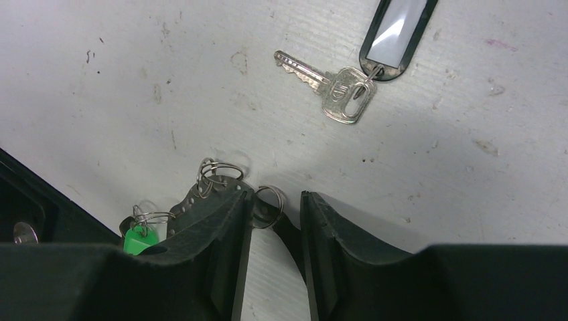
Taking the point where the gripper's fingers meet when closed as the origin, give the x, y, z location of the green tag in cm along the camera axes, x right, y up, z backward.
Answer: (-9.4, -3.8, -4.3)
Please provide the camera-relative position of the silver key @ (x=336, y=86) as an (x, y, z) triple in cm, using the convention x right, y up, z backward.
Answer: (2.6, 3.5, -13.7)
